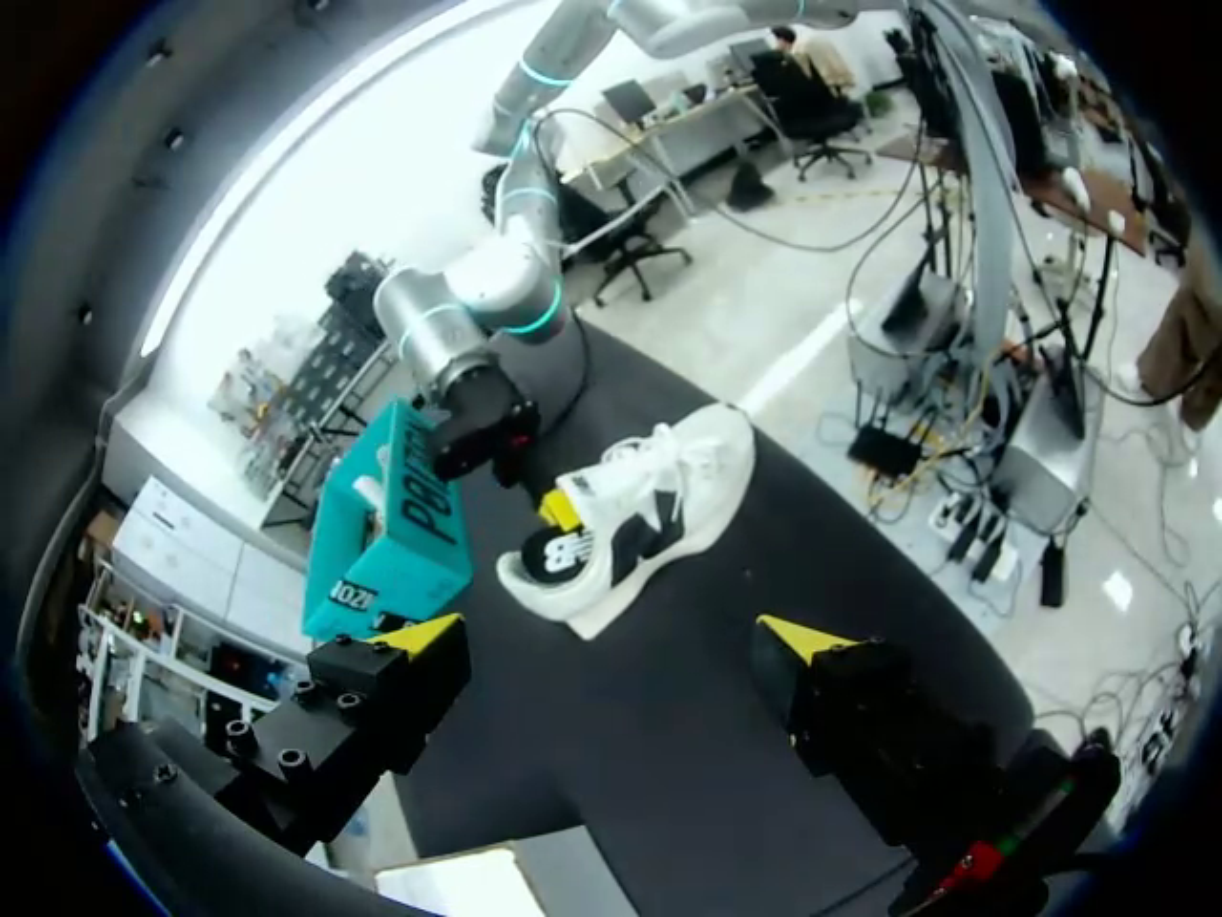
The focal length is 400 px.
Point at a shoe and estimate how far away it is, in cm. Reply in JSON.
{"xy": [655, 505], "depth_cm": 36.4}
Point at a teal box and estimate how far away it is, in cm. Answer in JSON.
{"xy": [413, 568], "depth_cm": 48.1}
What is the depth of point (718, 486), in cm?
36.7
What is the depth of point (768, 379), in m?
1.444
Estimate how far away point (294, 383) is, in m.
2.217
